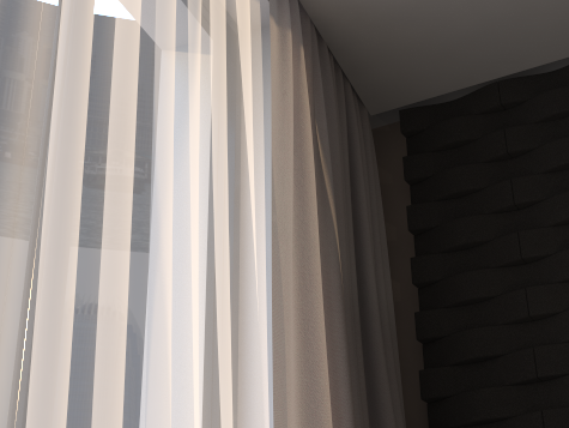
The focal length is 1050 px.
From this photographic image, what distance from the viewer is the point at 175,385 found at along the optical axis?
7.15 feet

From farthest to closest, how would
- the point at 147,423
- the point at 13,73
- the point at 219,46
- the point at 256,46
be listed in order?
the point at 256,46 → the point at 219,46 → the point at 147,423 → the point at 13,73

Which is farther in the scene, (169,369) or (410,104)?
(410,104)

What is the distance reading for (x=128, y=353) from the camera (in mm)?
2034

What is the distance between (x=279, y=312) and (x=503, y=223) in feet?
3.77

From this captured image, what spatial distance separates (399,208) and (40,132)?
2207mm

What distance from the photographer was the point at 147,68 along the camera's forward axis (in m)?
2.27

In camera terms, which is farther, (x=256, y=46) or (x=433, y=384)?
(x=433, y=384)

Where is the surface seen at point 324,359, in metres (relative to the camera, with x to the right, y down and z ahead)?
(0.11, 0.38, 2.81)

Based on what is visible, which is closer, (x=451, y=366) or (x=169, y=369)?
(x=169, y=369)

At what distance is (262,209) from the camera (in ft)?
9.30

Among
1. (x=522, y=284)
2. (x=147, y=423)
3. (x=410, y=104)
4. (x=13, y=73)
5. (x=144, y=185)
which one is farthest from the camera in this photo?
(x=410, y=104)

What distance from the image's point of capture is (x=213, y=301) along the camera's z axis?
2.40m

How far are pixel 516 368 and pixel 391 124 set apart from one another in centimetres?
114

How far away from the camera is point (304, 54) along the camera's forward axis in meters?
3.32

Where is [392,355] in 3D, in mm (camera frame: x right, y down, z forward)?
(354, 459, 3473)

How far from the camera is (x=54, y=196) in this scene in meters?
1.80

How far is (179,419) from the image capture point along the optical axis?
216cm

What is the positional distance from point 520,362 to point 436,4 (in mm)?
1175

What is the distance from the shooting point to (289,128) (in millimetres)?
2986

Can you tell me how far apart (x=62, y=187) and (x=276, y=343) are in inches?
39.7

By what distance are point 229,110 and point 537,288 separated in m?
1.26

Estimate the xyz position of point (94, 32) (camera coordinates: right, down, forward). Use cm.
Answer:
(-37, -36, 209)
